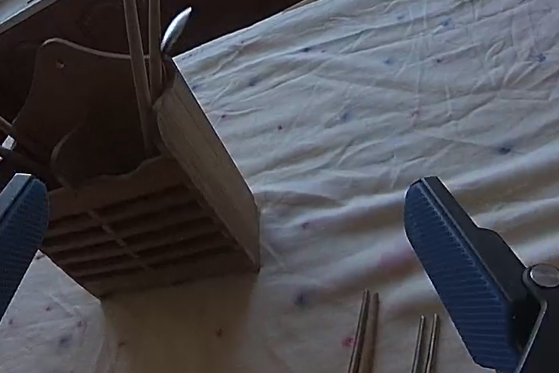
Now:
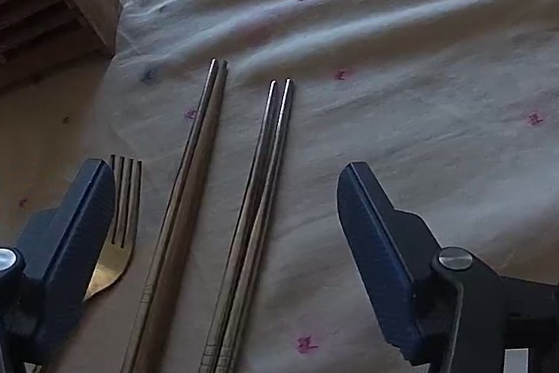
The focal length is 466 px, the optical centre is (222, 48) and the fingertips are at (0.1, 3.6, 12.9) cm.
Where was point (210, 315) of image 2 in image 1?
out of view
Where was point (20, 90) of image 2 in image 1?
[161, 290]
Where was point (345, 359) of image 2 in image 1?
out of view
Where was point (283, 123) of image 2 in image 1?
[432, 355]
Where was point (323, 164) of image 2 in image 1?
out of view
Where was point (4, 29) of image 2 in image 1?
[153, 247]
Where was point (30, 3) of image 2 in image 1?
[184, 230]
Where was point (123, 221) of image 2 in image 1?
out of view
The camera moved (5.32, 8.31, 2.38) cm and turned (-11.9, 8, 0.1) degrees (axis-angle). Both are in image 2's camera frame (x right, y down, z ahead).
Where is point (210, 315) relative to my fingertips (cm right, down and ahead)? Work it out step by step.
Match in image 1: out of view, so can't triangulate
Depth ≈ 14.9 cm
Right of the camera ≈ -0.4 cm
Down from the camera ≈ 9.7 cm
Offset = (right, down, depth) - fingertips = (-0.4, 9.7, 14.9) - (0.1, 3.6, 12.9) = (-0.5, 6.1, 2.0) cm
Between the fingers? no
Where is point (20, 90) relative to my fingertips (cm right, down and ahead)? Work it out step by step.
Match in image 1: (161, 290)
Lens distortion: too large to triangulate
Depth ≈ 30.8 cm
Right of the camera ≈ -14.4 cm
Down from the camera ≈ 3.0 cm
Offset = (right, down, depth) - fingertips = (-14.4, 3.0, 30.8) - (0.1, 3.6, 12.9) = (-14.5, -0.6, 17.9) cm
Between the fingers? no
